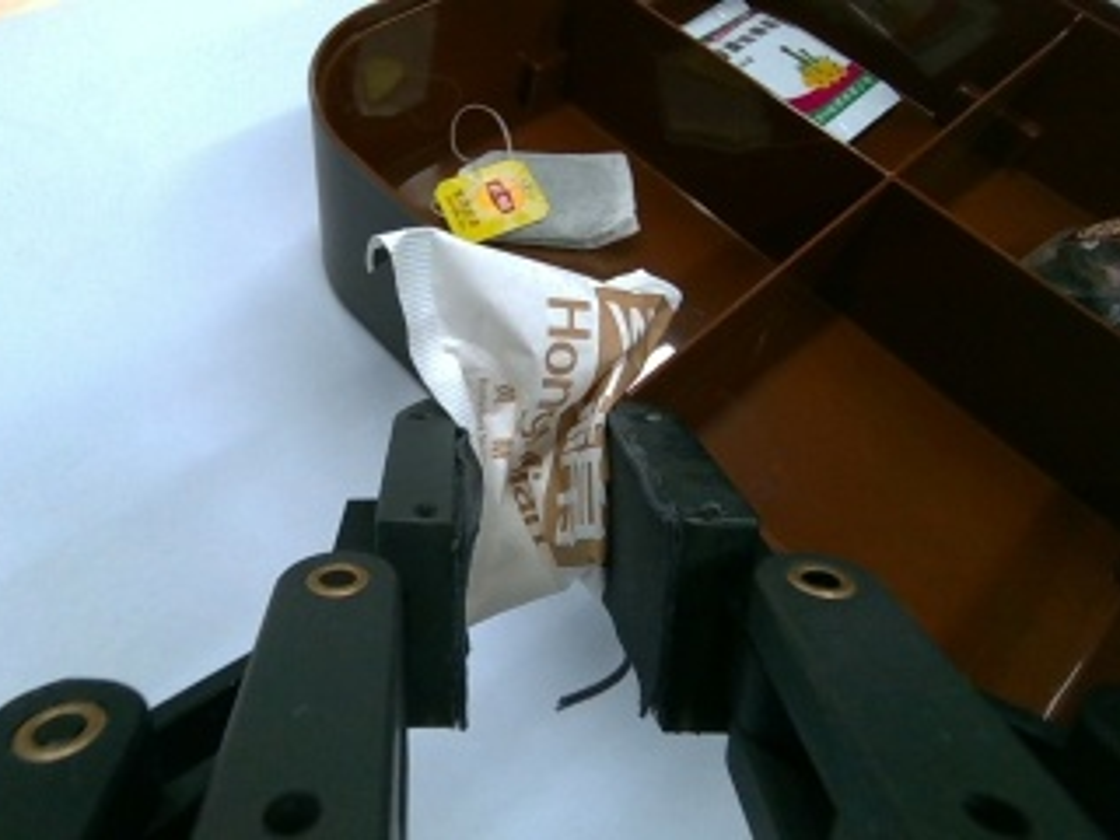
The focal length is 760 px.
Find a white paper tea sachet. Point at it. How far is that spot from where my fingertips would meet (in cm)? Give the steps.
Where the fingertips would meet: at (530, 470), depth ≈ 11.4 cm
White paper tea sachet: at (533, 337), depth ≈ 9.5 cm
Forward = object depth − fingertip depth = 9.5 − 11.4 = -1.9 cm
Right of the fingertips ≈ -0.1 cm
Down from the fingertips ≈ -1.8 cm
Total distance = √(forward² + right² + down²) = √((-1.9)² + (-0.1)² + (-1.8)²) = 2.6 cm
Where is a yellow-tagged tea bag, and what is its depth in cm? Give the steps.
Position in the image: (495, 201)
Opposite edges: (446, 217), (538, 183)
Size in the image = √((538 − 446)² + (217 − 183)²) = 98 px
Physical size ≈ 3.2 cm
Depth = focal length × physical size ÷ size in the image = 760 × 3.2 ÷ 98 = 24.8 cm
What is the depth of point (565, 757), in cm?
17.7
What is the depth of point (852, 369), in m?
0.24
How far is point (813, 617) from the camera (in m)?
0.07
